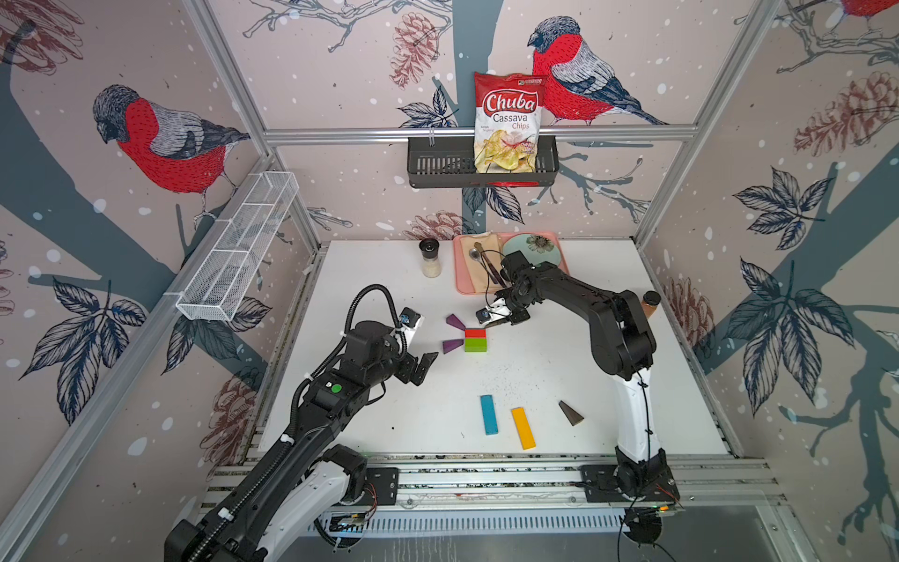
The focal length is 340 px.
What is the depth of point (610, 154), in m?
1.022
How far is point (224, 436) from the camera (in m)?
0.803
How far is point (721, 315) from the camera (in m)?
0.899
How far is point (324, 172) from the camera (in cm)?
105.9
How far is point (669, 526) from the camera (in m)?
0.707
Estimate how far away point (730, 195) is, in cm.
84.9
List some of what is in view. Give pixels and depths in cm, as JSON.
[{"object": "yellow long block", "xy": [525, 433], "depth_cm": 81.6}, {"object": "green rectangular block", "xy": [472, 345], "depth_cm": 96.0}, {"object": "brown triangle block", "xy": [574, 417], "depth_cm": 82.3}, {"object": "teal long block", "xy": [490, 425], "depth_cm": 82.5}, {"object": "silver teaspoon", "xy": [474, 254], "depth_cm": 116.1}, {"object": "iridescent butter knife", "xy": [478, 245], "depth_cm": 120.9}]
